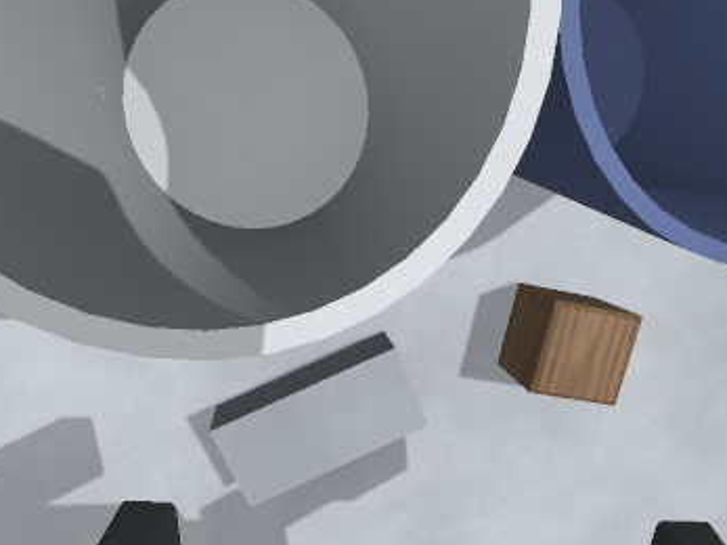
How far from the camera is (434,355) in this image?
16.5cm

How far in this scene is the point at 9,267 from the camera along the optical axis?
52 millimetres

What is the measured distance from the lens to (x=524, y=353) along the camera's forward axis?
0.152 meters

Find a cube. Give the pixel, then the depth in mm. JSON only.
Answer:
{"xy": [568, 344], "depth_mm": 142}

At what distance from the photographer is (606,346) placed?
0.473ft

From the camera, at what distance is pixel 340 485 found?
16.8 cm

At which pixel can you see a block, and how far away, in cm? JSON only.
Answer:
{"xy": [317, 418], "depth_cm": 14.6}

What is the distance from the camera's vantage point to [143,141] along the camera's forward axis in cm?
14.0

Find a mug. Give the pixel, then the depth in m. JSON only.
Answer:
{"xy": [149, 38], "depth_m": 0.136}
